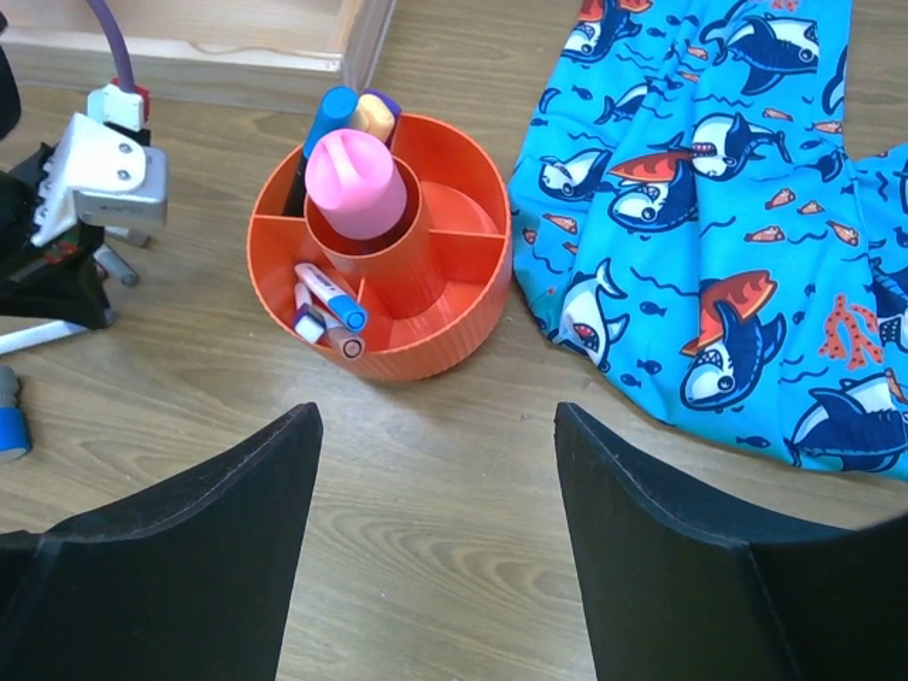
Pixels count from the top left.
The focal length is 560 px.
| distant one of the pink tube, the round orange tub | the round orange tub |
| the shark-print cloth vs the blue-topped pen nearer | the blue-topped pen |
| grip width for the pink tube | 4.1 centimetres |
